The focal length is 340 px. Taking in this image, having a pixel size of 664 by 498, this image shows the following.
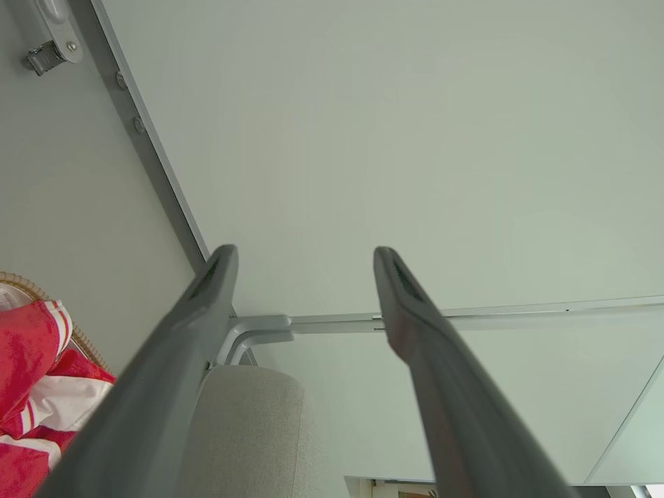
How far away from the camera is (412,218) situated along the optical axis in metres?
0.746

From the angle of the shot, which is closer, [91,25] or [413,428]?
[91,25]

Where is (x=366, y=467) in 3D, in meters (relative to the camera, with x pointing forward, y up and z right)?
(1.503, -0.950, 0.151)

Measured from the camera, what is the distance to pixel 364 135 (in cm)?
63.9

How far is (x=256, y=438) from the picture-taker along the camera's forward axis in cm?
59.6

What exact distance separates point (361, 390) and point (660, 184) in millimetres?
925

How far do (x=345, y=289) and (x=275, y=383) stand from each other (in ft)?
0.965

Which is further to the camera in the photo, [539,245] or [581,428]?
[581,428]

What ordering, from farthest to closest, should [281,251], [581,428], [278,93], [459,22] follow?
[581,428] > [281,251] > [278,93] > [459,22]

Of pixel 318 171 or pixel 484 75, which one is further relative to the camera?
pixel 318 171

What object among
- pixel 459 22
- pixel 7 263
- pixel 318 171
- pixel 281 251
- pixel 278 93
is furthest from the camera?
pixel 281 251

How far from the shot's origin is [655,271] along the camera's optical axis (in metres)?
0.785

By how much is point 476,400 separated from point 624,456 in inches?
68.49

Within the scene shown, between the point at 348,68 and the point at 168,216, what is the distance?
540mm

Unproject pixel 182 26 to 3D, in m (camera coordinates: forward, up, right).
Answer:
(0.531, 0.382, -0.254)

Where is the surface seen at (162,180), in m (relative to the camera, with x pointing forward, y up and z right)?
(0.775, 0.167, -0.413)

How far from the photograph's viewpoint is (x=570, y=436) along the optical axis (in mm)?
1217

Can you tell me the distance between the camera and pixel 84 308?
53.6 centimetres

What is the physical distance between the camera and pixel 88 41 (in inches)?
22.32

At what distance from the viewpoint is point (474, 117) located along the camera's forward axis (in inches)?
23.85

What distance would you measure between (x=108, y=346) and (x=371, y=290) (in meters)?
0.596

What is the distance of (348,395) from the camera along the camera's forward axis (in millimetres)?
1174

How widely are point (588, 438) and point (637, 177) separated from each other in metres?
1.017
